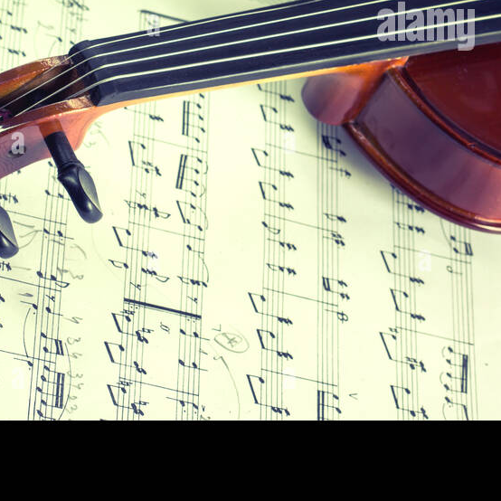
Please compute the straight-line distance between the violin neck at (375, 24) and the black tuning peg at (74, 177). Roughly is fine. 6 in
Depth to the violin neck at (375, 24), please. Roughly is fine. 29 in
